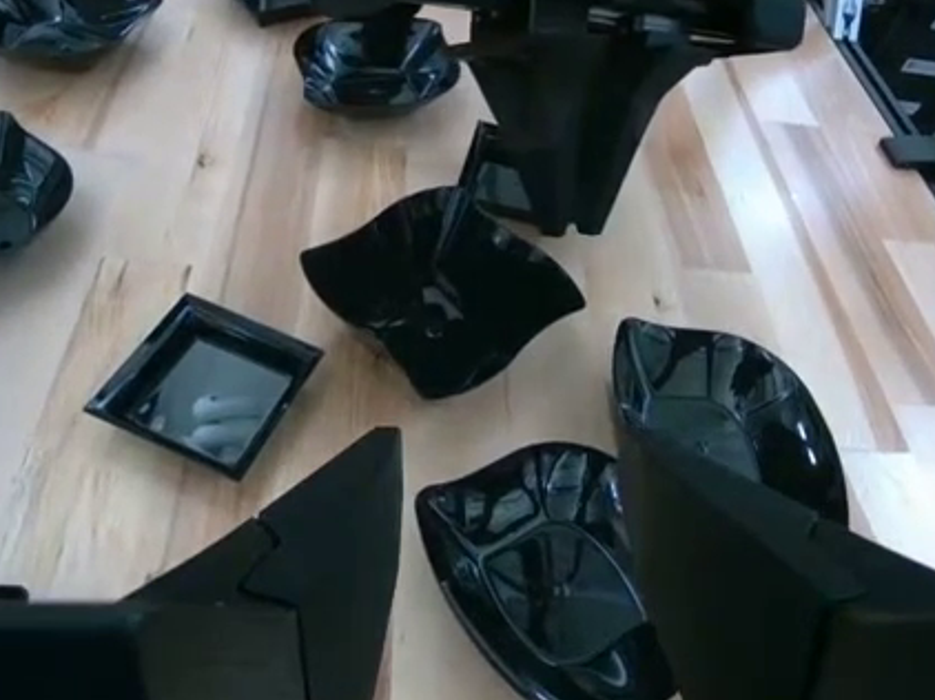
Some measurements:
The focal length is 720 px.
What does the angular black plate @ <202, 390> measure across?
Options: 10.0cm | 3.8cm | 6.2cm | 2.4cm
6.2cm
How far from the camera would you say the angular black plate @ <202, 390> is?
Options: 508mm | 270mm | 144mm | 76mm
270mm
